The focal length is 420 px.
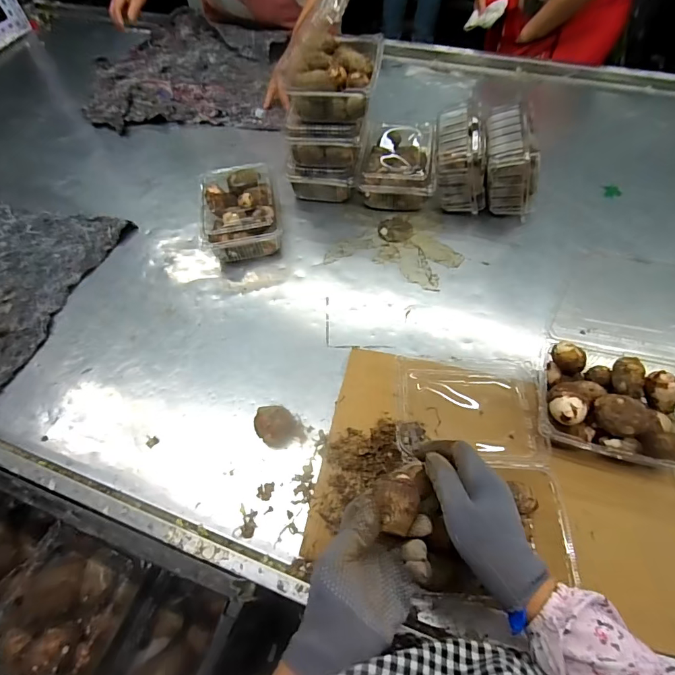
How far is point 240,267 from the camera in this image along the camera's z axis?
695 millimetres

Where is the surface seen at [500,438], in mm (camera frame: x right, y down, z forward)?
(204, 127, 524)

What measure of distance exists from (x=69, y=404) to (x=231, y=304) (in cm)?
26.1

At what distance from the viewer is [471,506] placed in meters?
0.36

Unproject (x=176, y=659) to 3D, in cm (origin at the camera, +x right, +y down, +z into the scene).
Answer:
(-18.7, 37.5, 49.0)

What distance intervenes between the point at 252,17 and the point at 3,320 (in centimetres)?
84.6

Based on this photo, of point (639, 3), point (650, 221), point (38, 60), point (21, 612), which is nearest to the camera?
point (21, 612)

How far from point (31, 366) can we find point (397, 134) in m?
0.69

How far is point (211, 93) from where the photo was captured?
3.030 ft

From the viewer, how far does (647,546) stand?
455 millimetres

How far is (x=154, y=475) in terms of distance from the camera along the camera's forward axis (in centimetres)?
52.3

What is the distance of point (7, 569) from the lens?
0.55 metres

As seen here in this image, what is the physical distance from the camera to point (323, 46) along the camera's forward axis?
65.8 centimetres

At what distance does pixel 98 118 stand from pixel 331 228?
1.914ft

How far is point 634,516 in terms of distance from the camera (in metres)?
0.47

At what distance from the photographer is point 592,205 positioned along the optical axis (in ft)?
2.41

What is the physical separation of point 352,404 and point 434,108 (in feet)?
2.29

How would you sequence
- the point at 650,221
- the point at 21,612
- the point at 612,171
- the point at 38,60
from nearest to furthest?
1. the point at 21,612
2. the point at 650,221
3. the point at 612,171
4. the point at 38,60

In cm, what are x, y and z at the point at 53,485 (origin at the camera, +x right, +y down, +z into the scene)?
(-33.5, 17.5, 49.6)

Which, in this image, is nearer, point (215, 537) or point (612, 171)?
point (215, 537)

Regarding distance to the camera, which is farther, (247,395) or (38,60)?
(38,60)

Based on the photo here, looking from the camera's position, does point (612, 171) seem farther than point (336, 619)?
Yes

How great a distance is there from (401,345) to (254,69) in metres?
0.78
